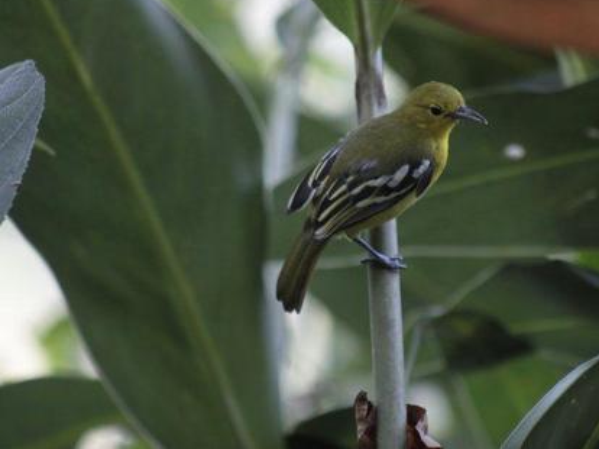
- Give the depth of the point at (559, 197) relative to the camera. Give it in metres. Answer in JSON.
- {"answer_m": 0.924}
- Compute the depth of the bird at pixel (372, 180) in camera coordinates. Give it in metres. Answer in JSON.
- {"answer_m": 0.810}
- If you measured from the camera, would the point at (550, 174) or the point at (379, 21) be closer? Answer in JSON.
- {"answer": "point at (379, 21)"}
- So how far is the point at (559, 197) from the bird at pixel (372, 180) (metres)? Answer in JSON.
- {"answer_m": 0.146}
